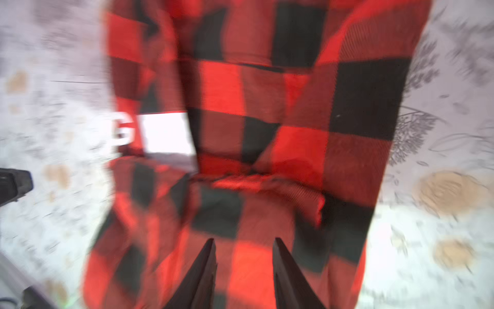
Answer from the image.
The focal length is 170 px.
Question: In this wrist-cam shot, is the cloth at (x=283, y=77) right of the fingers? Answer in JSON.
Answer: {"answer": true}

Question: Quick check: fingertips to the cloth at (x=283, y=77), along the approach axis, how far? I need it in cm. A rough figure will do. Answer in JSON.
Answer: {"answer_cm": 9}

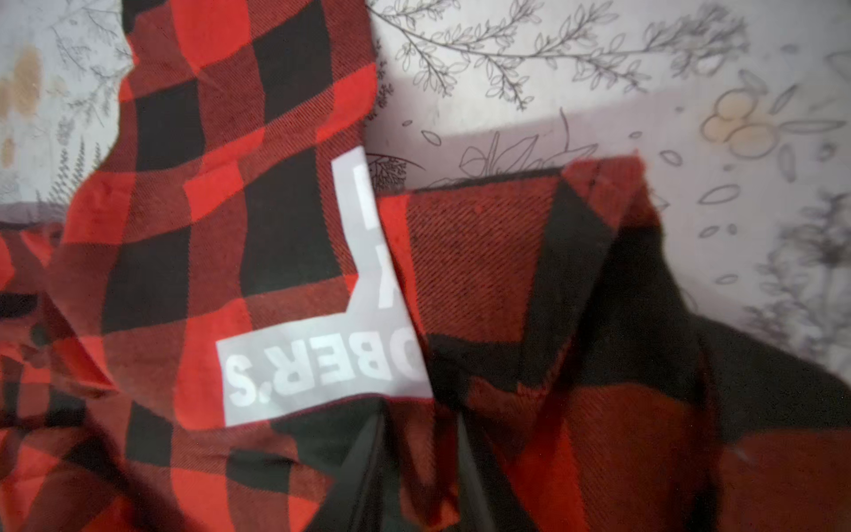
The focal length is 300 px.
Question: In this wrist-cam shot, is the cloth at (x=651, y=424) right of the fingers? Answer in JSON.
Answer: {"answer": true}

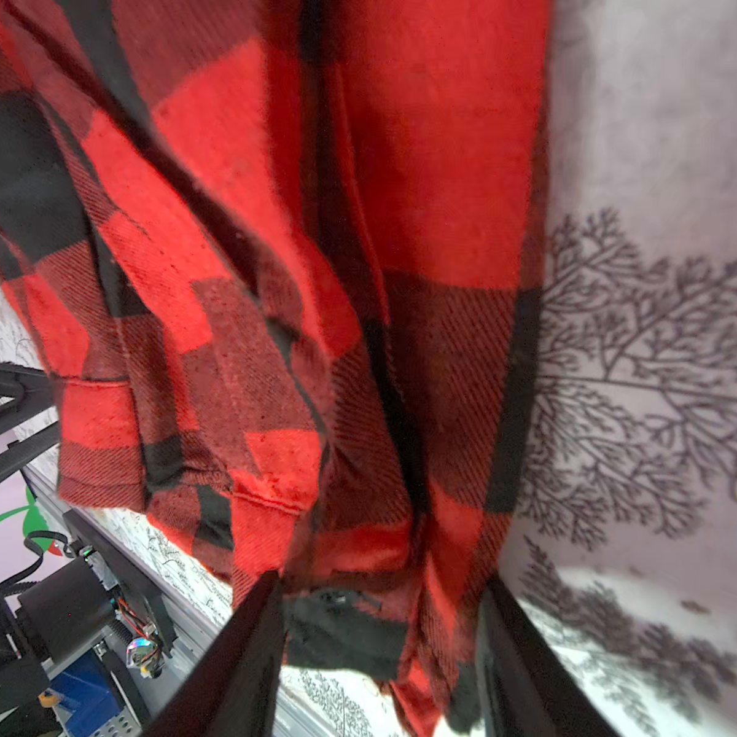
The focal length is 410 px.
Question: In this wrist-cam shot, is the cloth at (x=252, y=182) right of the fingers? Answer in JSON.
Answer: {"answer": false}

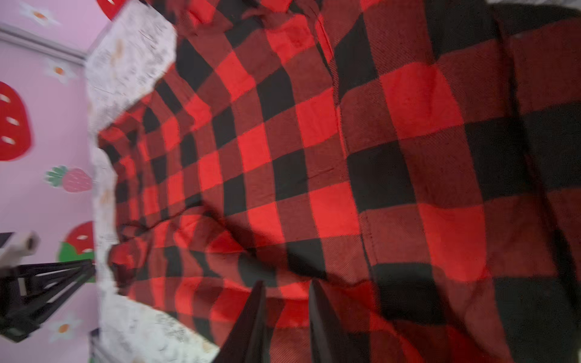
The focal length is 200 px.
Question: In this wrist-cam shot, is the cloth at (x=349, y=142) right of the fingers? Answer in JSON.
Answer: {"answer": true}

